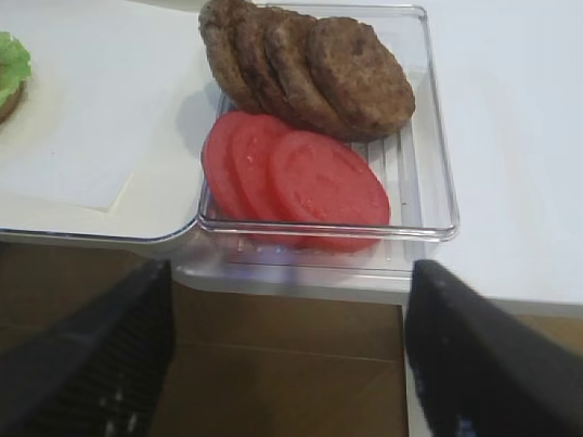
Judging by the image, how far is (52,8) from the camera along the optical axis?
17.19 inches

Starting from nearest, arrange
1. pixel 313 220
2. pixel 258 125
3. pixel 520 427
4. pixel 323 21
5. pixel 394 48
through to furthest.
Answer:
pixel 520 427 → pixel 313 220 → pixel 258 125 → pixel 323 21 → pixel 394 48

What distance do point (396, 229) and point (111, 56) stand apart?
0.890 ft

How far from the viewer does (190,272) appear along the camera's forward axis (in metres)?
0.310

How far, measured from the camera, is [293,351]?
3.694 feet

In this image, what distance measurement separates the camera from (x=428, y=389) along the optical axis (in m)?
0.108

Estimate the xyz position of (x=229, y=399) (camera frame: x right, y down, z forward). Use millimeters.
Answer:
(-123, 357, 1074)

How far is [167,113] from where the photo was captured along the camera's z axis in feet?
1.235

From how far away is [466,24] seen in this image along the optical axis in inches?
17.16

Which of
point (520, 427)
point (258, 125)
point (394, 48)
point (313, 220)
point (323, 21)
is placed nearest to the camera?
point (520, 427)

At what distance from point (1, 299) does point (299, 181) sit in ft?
3.531

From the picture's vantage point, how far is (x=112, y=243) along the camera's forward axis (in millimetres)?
297

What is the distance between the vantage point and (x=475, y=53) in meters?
0.416

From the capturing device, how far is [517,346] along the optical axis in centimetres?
8.1

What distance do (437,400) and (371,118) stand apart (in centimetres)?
23.9

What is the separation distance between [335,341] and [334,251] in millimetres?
879

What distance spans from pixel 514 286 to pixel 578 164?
110mm

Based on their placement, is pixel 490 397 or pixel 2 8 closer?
pixel 490 397

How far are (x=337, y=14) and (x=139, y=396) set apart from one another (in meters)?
0.394

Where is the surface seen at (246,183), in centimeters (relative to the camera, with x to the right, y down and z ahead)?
(-2.4, -1.8, 27.8)

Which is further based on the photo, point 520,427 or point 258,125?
point 258,125

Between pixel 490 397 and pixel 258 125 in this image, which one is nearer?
pixel 490 397

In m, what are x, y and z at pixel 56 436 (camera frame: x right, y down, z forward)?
(-0.029, 0.027, 0.067)
